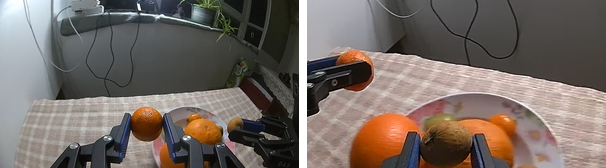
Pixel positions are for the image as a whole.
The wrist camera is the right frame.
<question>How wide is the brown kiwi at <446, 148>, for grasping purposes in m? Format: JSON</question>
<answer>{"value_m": 0.026}</answer>
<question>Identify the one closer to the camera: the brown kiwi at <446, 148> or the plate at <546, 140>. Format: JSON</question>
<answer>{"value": "brown kiwi"}</answer>
